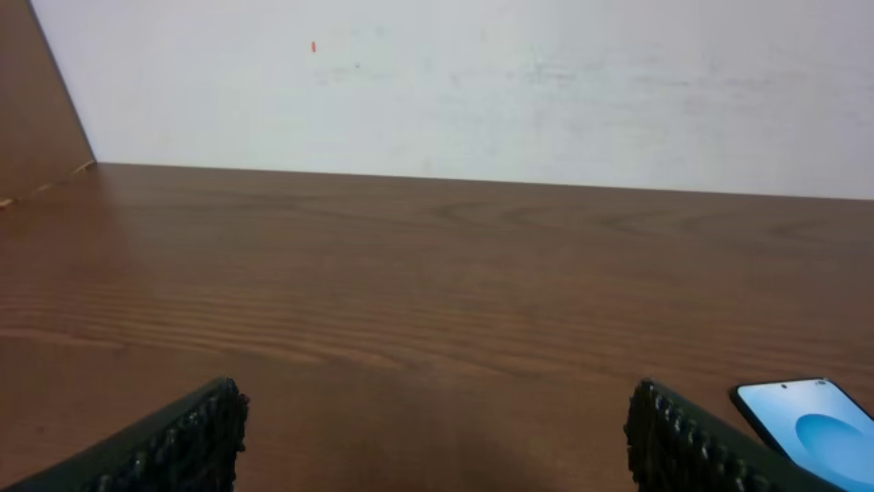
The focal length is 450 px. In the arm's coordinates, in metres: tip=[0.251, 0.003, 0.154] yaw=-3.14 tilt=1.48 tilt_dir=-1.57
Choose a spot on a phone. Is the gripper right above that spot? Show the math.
Phone: pixel (806, 417)
Where the gripper would land: below the picture
Offset right in the picture: about 0.238 m
Offset up in the picture: about 0.121 m
Picture right, in the arm's axes = (cos(yaw), sin(yaw)) = (cos(-3.14), sin(-3.14)) = (-1.000, -0.002)
Picture up, in the arm's axes = (-sin(yaw), cos(yaw)) = (0.002, -1.000)
Move = offset right * picture right + offset up * picture up = 0.238 * (-1.000, -0.002) + 0.121 * (0.002, -1.000) = (-0.238, -0.121) m
Goal = tip + move = (0.251, 0.003) + (-0.238, -0.121) = (0.013, -0.118) m
Distance to move = sqrt((-0.238)^2 + (-0.121)^2) = 0.267 m
Lined up (within 0.02 m)? 0.267 >= 0.02, so no
